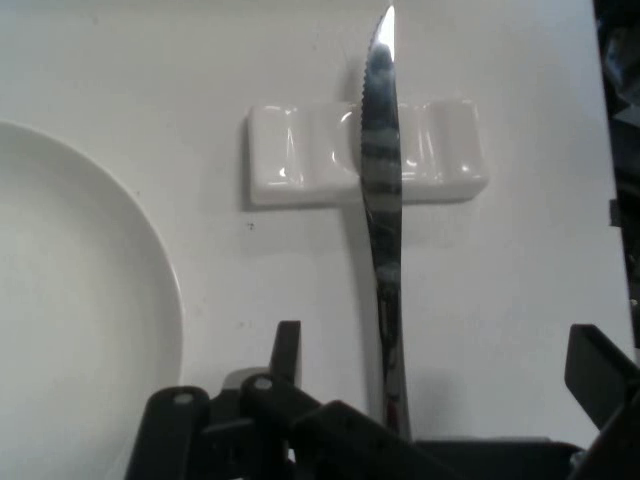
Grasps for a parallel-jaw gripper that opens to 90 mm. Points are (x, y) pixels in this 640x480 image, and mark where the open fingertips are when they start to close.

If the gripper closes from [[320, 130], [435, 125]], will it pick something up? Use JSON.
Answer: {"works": true}

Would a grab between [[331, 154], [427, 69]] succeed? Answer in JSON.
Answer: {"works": false, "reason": "slips"}

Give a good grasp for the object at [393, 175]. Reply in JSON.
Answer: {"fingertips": [[333, 126], [421, 121]]}

